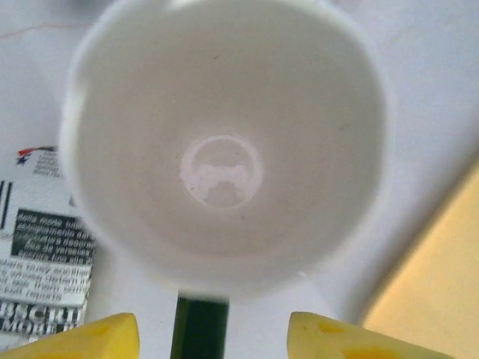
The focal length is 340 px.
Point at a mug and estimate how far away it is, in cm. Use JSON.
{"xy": [205, 162], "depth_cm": 17.6}
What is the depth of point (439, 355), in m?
0.066
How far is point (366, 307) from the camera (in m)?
0.188
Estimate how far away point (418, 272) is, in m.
0.186
